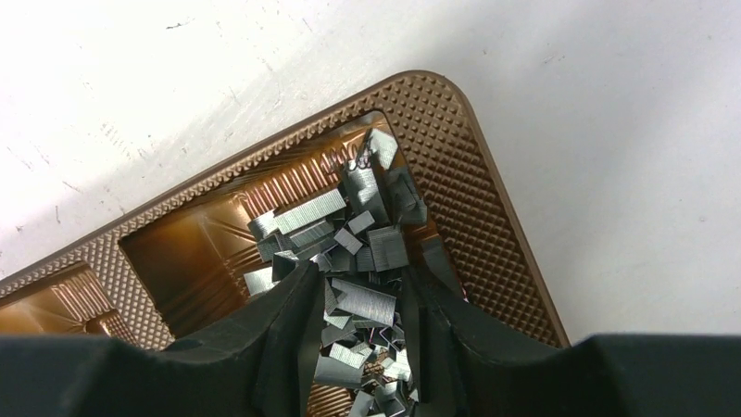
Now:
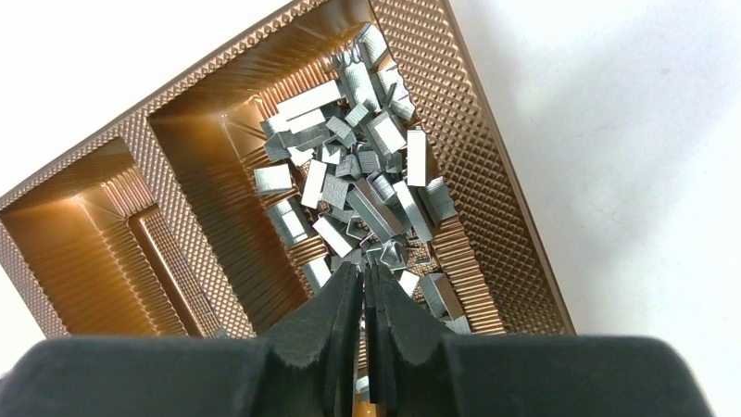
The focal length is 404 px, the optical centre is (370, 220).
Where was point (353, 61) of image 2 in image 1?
[358, 166]
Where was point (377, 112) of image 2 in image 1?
[385, 224]
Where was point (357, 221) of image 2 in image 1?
[362, 329]
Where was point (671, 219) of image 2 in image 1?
hidden
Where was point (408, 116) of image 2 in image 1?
[418, 223]
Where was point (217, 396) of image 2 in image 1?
on the gripper
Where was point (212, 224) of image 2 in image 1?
hidden
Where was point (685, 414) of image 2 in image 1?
on the gripper
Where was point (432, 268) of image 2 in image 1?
hidden
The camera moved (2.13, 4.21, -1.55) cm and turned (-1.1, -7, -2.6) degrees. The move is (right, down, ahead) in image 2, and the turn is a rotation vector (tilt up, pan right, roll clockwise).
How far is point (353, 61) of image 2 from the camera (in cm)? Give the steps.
In image 1: (358, 166)
Lens distortion: small
Corrected for the turn = (358, 166) rotated by (1.1, 7, 2.6) degrees = (410, 158)
Disparity in y = 158 − 61 = 97 px
Pixels from centre = 158 − 220 = -62 px
Depth = (focal length × move down − pixels from centre × move ahead) / disparity = (404 × 4.21 − (-62) × (-1.55)) / 97 = (1700.84 − 96.1) / 97 = 1604.74 / 97 = 16.5 cm
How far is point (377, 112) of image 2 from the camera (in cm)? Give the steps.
In image 1: (385, 224)
Lens distortion: small
Corrected for the turn = (385, 224) rotated by (1.1, 7, 2.6) degrees = (435, 218)
Disparity in y = 218 − 112 = 106 px
Pixels from centre = 218 − 220 = -2 px
Depth = (focal length × move down − pixels from centre × move ahead) / disparity = (404 × 4.21 − (-2) × (-1.55)) / 106 = (1700.84 − 3.1) / 106 = 1697.74 / 106 = 16.0 cm
